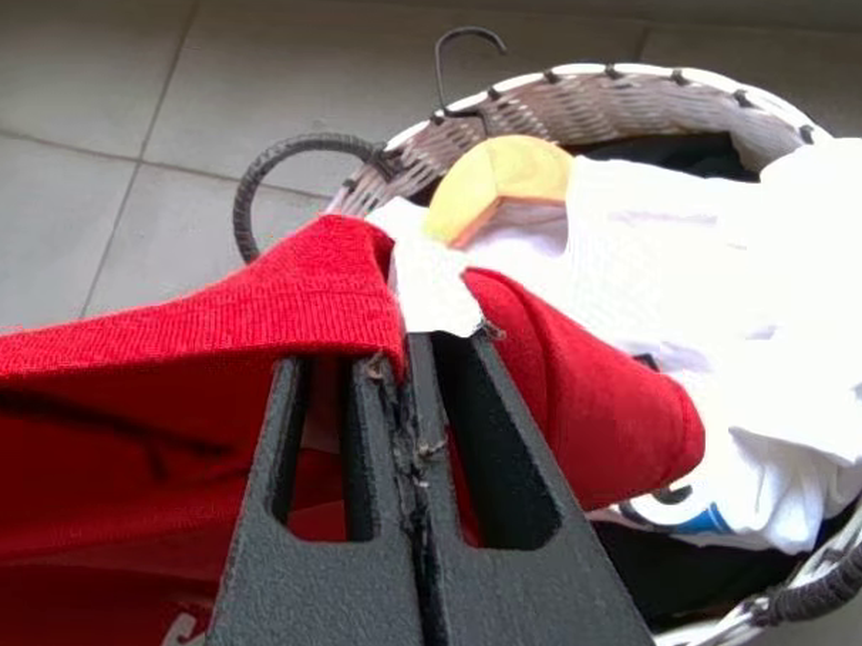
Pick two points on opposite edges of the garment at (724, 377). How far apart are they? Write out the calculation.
Actual size ≈ 19.9 cm
Opposite edges: (708, 179), (738, 545)
Size in pixels = √((738 − 708)² + (545 − 179)²) = 367 px
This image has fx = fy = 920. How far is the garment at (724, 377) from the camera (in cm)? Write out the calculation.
Depth = focal length × actual size ÷ size in pixels = 920 × 19.9 ÷ 367 = 49.9 cm
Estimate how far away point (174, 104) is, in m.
1.26
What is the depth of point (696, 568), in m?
0.50
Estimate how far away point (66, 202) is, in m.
1.32
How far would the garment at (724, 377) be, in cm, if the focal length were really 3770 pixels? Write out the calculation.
Depth = focal length × actual size ÷ size in pixels = 3770 × 19.9 ÷ 367 = 204.4 cm
